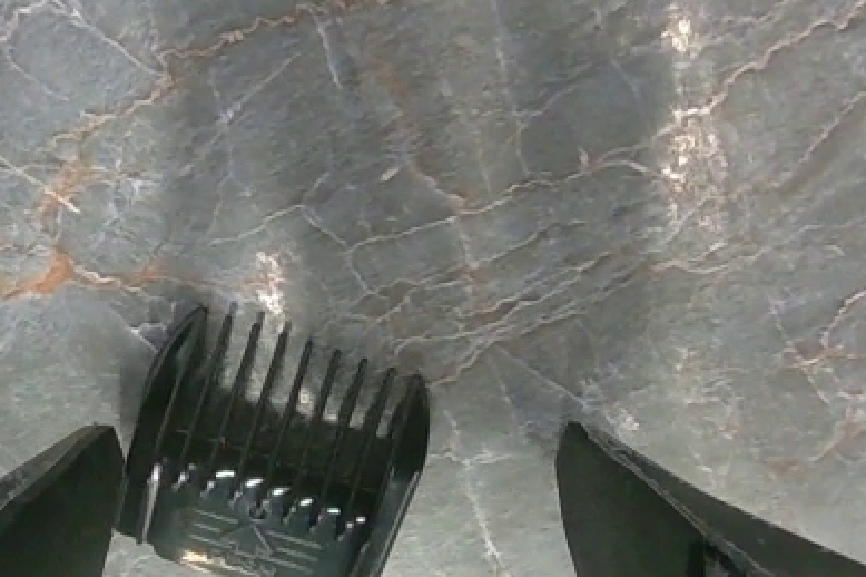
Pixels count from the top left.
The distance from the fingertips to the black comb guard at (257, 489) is 0.015 meters.
